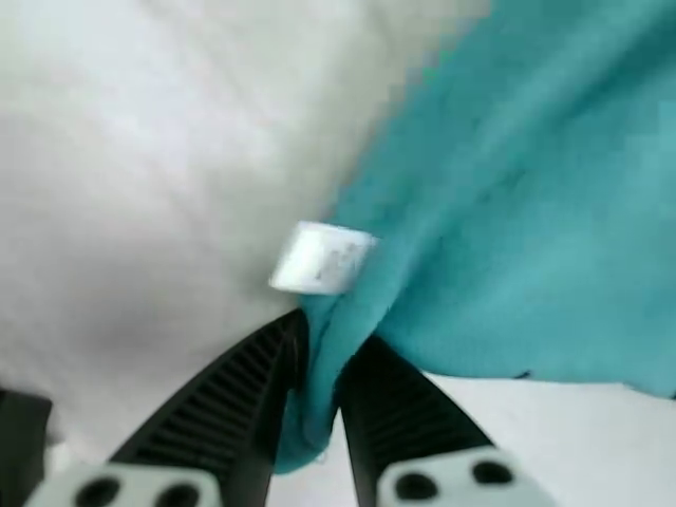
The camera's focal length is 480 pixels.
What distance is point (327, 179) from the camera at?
Close to 10.3 cm.
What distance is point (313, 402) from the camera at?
Close to 11.9 cm.
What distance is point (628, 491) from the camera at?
Close to 15.0 cm.
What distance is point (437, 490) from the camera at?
Close to 7.2 cm.
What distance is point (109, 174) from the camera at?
Close to 10.2 cm.
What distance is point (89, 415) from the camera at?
Close to 13.1 cm.
